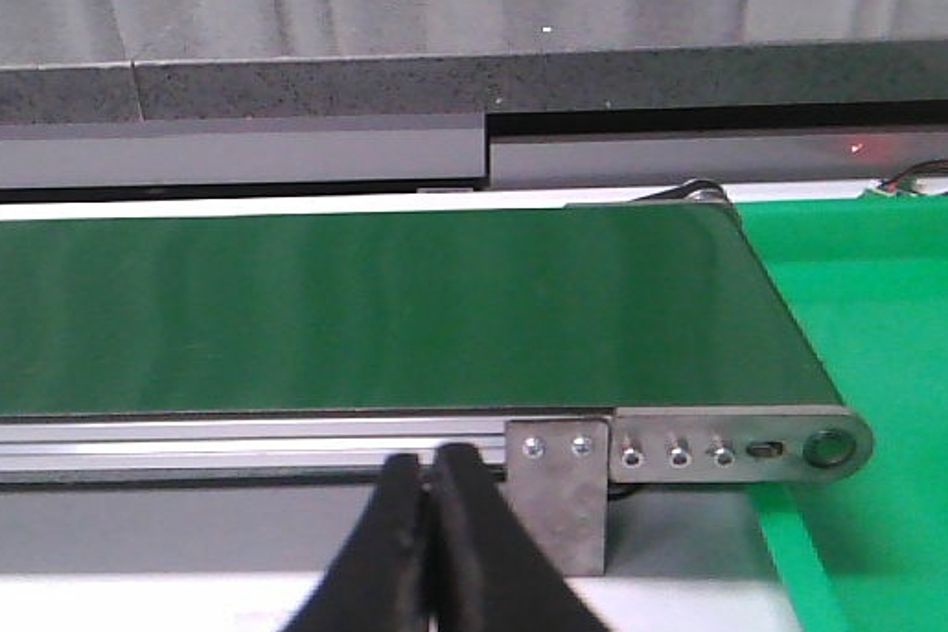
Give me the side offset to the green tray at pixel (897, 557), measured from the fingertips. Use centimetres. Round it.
Right by 16 cm.
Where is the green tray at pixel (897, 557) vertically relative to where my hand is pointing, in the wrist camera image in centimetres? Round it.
Down by 13 cm.
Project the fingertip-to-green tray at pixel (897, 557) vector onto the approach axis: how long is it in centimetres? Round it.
17 cm.
